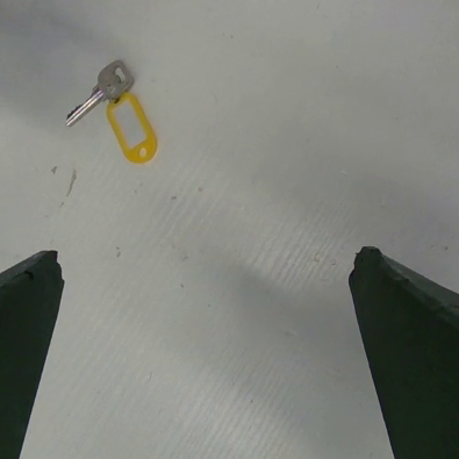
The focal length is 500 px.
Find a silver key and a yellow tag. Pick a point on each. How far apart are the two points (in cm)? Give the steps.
Silver key: at (115, 80), depth ≈ 31.6 cm
Yellow tag: at (138, 153), depth ≈ 30.5 cm
Difference in the image plane ≈ 5.0 cm
Depth difference = 31.6 - 30.5 = 1.1 cm
Total distance = √(difference in the image plane² + depth difference²) = √(5.0² + 1.1²) = 5.1 cm
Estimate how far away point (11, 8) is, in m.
0.355
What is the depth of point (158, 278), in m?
0.290
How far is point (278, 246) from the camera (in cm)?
27.1
